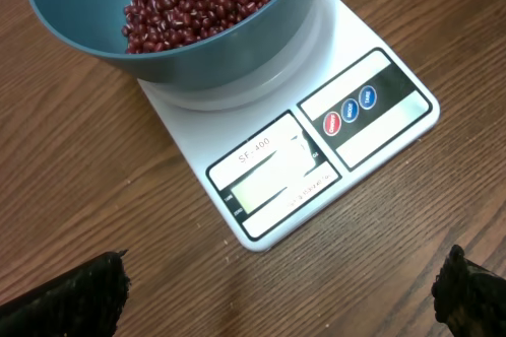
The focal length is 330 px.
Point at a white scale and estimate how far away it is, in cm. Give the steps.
Pixel: (282, 134)
Edge pixels: (194, 172), (383, 43)
Apparent size = sqrt((383 - 194)^2 + (172 - 43)^2) = 229 px
Physical size ≈ 15.0 cm
Distance = focal length * physical size / apparent size = 330 * 15.0 / 229 = 21.6 cm
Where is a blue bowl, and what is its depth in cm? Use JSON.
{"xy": [79, 0], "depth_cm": 19.8}
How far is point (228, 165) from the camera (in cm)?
20.9
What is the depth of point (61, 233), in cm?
23.4
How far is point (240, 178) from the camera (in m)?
0.206
